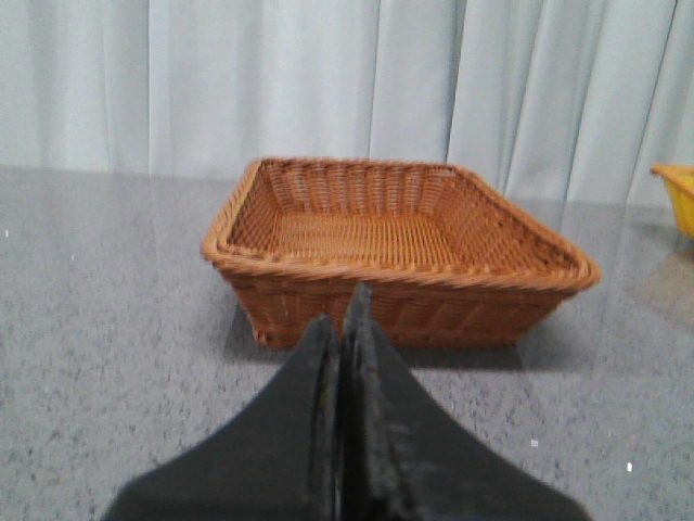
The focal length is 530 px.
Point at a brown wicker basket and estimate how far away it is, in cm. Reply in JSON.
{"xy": [401, 272], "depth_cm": 29.4}
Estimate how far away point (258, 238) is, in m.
0.439
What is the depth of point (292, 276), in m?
0.287
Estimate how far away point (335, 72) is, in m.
0.737
